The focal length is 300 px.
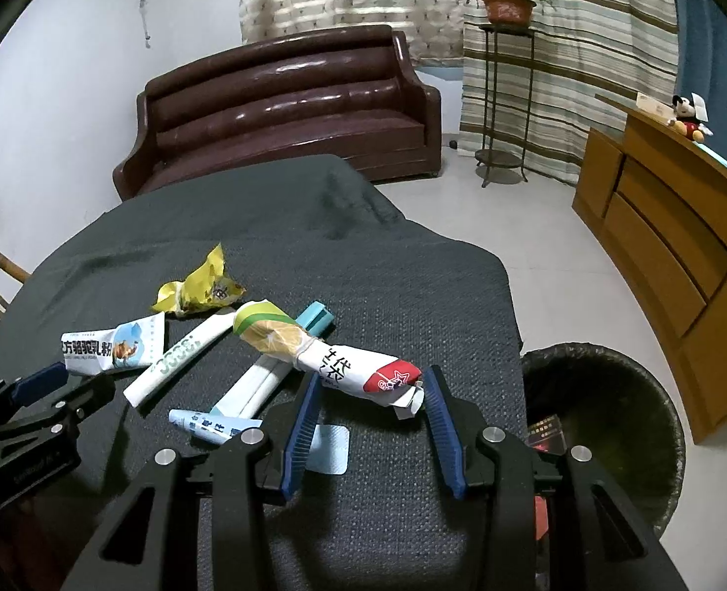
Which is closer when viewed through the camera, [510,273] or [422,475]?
[422,475]

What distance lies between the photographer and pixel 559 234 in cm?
117.7

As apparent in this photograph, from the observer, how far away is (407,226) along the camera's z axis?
0.332 meters

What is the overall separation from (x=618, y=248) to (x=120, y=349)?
150.3 cm

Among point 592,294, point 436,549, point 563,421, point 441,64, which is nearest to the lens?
point 436,549

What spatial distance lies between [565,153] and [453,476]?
80.36 inches

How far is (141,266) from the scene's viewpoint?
25.3cm

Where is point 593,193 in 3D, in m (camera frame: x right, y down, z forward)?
(1.089, -0.495, 1.080)

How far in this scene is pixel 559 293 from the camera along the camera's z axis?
0.938m

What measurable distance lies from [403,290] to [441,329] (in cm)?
3.7

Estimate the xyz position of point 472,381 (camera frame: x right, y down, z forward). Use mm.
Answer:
(53, 42, 138)

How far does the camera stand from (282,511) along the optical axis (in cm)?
10.3

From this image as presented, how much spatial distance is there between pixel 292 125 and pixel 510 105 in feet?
4.344

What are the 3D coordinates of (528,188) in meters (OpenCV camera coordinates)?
(0.957, -0.635, 1.505)

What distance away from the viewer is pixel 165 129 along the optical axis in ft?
4.988

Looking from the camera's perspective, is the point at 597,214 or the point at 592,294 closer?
the point at 592,294

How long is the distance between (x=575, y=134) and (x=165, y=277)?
2.014 m

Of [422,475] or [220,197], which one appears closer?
[422,475]

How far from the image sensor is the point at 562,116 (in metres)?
1.271

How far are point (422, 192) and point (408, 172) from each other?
0.570 ft

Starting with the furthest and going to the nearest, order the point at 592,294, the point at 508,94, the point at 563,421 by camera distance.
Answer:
the point at 508,94
the point at 592,294
the point at 563,421

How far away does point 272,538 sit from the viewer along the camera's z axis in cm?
9.3

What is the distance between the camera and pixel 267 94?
5.192 feet
